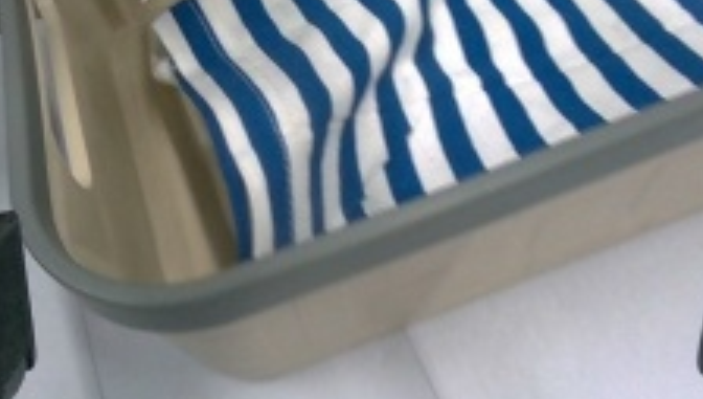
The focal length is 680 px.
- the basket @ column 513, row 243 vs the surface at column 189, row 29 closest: The basket @ column 513, row 243
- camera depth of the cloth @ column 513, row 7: 0.239 m
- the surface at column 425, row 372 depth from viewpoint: 0.200 m
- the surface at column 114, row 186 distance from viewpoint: 0.200 m
